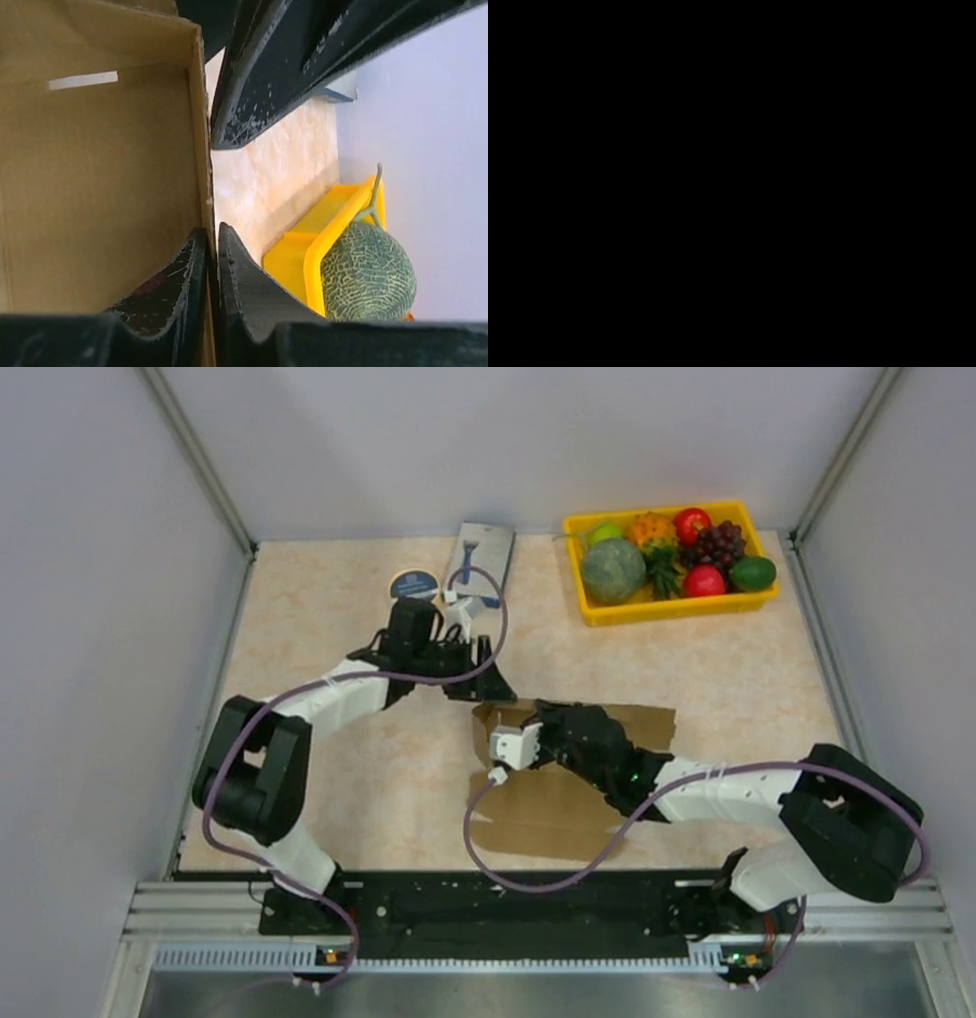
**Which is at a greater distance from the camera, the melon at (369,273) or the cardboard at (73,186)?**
The melon.

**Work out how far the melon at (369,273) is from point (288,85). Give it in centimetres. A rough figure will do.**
32 cm.

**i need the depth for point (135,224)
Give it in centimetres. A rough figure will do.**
17 cm.

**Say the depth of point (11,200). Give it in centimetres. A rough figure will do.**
18 cm.

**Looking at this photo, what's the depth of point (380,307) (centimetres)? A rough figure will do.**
41 cm.

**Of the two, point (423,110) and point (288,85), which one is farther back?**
Point (423,110).

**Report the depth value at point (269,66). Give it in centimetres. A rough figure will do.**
12 cm.

